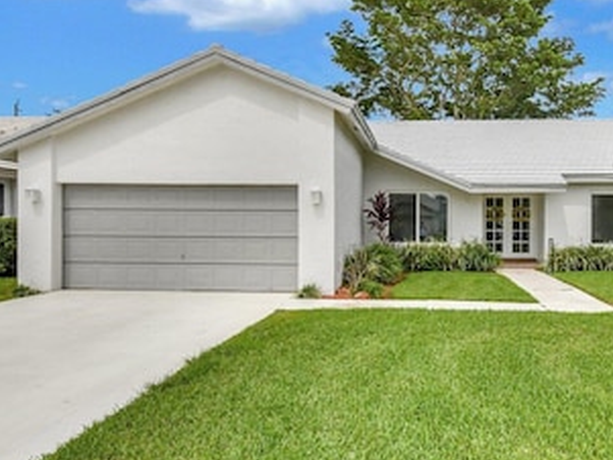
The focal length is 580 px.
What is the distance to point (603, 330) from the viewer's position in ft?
25.0

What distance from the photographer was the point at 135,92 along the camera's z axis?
1229cm

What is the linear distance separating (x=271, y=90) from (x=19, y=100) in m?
35.3

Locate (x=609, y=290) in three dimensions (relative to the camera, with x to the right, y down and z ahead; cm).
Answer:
(642, 127, 1155)

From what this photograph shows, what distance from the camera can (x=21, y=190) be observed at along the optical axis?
13.0 meters

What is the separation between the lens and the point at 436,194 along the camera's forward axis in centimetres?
1664

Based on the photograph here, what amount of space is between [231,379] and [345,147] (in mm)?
8288

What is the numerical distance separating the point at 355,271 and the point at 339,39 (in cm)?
2158

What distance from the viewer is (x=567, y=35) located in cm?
3002

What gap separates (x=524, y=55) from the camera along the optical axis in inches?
1138

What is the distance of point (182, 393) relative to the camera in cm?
562

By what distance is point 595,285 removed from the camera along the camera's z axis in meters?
12.2

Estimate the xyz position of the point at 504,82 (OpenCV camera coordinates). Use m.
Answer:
(10.45, -7.77, 29.58)

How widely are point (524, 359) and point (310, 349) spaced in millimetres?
2524

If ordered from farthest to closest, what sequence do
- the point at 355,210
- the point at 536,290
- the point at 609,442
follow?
the point at 355,210 → the point at 536,290 → the point at 609,442

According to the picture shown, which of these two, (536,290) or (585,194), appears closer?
(536,290)

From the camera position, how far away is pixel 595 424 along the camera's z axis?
4.32 meters

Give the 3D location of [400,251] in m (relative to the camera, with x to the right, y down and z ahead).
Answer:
(2.67, 0.59, 16.06)

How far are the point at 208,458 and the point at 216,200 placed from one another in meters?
8.92

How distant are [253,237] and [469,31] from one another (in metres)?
22.2

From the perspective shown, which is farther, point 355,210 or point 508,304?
point 355,210

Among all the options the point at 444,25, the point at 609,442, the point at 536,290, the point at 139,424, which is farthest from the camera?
the point at 444,25

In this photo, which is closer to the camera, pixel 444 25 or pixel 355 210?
pixel 355 210
